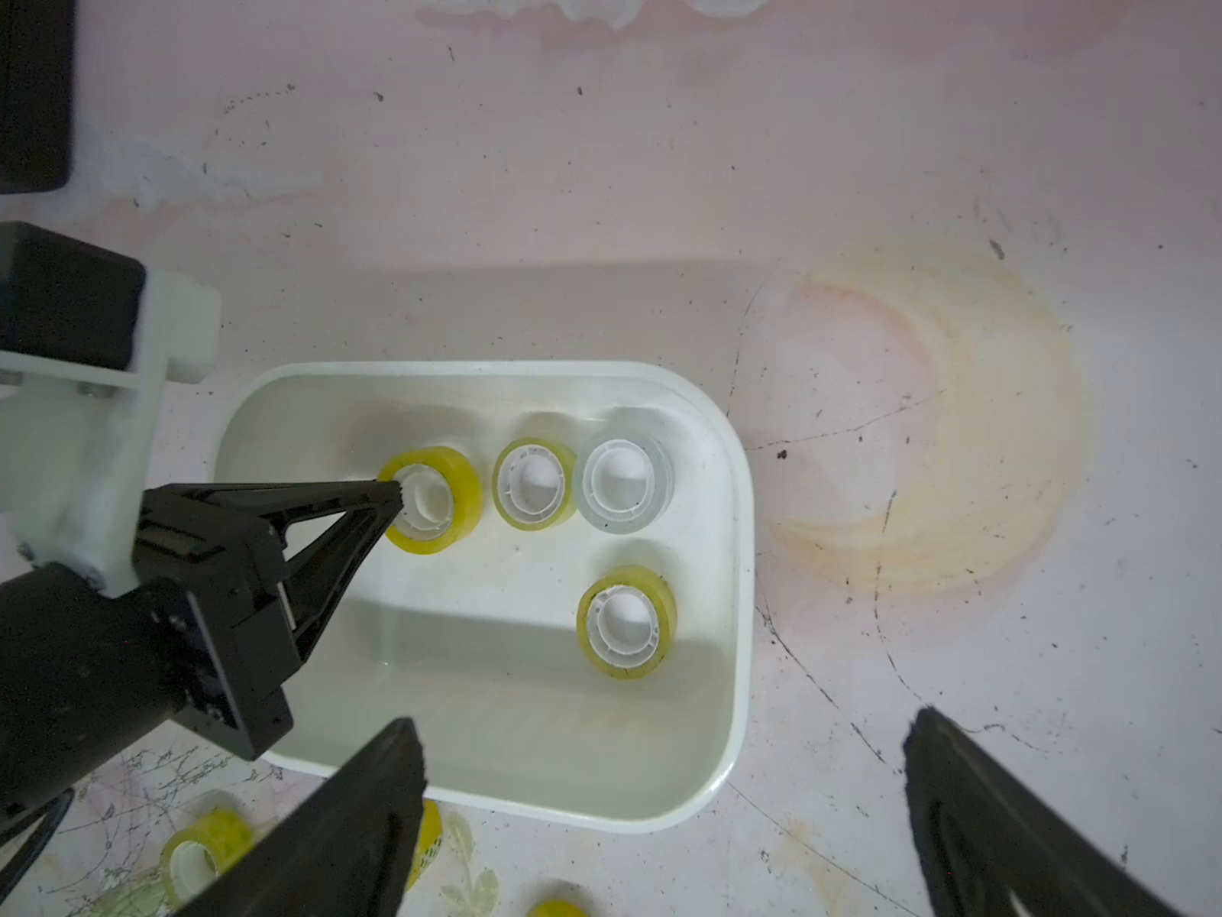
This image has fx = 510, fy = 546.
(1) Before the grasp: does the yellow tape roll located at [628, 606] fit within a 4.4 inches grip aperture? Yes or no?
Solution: Yes.
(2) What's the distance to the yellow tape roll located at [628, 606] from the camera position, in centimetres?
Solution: Around 25.7 centimetres.
